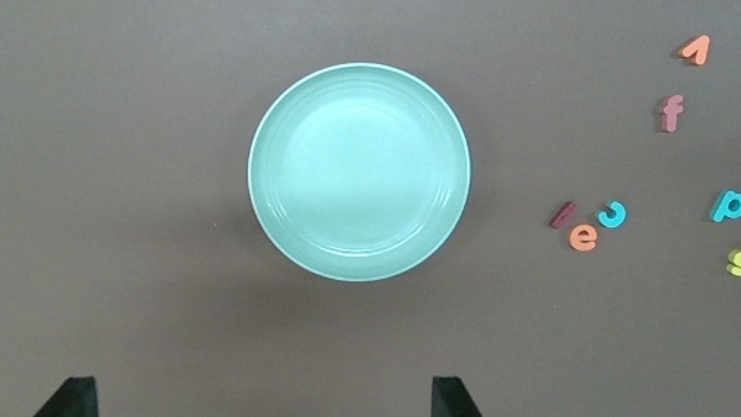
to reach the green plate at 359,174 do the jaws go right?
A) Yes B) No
A
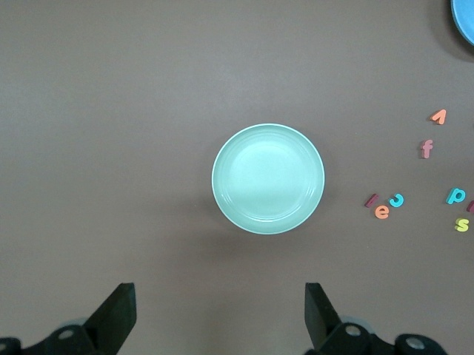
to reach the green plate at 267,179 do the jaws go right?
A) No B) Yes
B
